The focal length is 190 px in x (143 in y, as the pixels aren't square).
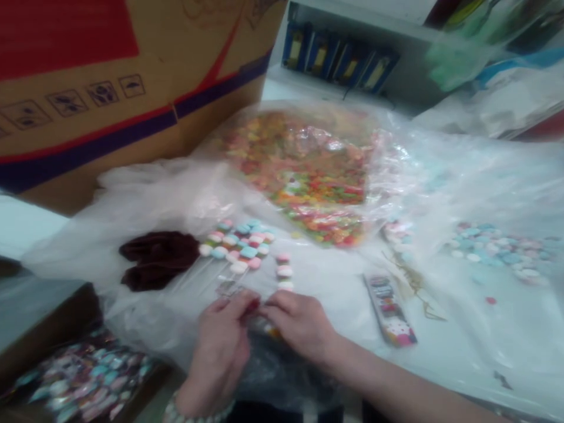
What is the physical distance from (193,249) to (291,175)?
0.338m

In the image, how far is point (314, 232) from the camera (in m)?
0.400

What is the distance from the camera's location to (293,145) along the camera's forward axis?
518 millimetres

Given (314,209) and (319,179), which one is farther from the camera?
(319,179)

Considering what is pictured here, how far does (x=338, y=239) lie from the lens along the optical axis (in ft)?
1.308

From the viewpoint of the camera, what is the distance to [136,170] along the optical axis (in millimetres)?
340

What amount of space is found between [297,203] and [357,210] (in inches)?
5.37

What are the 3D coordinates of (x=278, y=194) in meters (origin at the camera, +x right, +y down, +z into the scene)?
(-0.007, -0.052, 0.450)

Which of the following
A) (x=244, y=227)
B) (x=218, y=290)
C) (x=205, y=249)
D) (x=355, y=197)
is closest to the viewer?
(x=218, y=290)

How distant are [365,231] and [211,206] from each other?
322mm

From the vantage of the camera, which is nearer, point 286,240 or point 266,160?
point 286,240

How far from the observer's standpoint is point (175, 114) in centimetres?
34.8

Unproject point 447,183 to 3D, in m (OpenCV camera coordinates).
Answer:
(0.382, -0.085, 0.422)

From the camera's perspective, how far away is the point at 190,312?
273mm

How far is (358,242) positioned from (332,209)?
0.116m

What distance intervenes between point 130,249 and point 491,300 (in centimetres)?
73.7

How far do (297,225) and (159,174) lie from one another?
0.971 feet

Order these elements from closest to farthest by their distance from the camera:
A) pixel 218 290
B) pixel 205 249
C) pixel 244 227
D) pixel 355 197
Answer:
pixel 218 290
pixel 205 249
pixel 244 227
pixel 355 197

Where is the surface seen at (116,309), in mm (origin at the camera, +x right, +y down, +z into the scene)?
(-249, 196, 283)

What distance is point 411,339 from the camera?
12.34 inches

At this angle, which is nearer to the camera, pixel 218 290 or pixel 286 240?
pixel 218 290

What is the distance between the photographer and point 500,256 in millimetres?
471

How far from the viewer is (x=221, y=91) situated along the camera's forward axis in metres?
0.429
